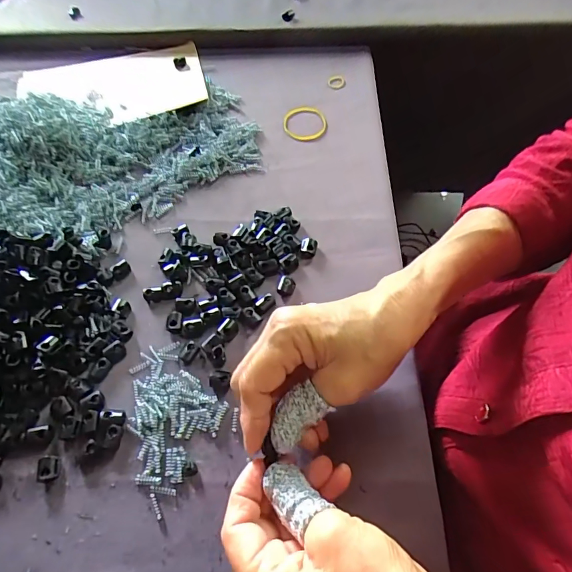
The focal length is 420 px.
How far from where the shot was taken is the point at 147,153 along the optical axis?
1.359ft

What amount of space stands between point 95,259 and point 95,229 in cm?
3.2

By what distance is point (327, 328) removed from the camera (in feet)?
0.734

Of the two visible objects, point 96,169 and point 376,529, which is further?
point 96,169

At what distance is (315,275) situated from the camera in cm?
34.4

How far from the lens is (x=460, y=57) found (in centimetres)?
53.8

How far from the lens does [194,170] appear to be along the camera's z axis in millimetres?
399

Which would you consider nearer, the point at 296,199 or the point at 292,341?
the point at 292,341

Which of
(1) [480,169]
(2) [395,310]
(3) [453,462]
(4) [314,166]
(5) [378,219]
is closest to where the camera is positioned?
(2) [395,310]

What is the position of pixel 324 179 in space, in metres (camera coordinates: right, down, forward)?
(0.037, -0.102, 0.404)

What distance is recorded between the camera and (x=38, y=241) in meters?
0.340

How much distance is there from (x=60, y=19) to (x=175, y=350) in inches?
20.01

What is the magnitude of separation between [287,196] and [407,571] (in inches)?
11.66

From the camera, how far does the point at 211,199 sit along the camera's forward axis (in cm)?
38.7

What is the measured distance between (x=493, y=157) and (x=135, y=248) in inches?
24.62

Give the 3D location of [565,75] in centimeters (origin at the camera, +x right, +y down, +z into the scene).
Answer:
(41.6, -31.3, 62.7)

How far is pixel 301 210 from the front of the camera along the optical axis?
0.375 meters

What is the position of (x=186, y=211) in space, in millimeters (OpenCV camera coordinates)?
(-89, -67, 379)

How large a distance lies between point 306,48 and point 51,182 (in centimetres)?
33.3

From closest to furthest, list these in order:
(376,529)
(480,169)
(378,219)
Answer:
1. (376,529)
2. (378,219)
3. (480,169)

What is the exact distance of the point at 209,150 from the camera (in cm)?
41.0

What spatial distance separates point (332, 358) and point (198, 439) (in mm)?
113

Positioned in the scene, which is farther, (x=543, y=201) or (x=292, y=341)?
(x=543, y=201)
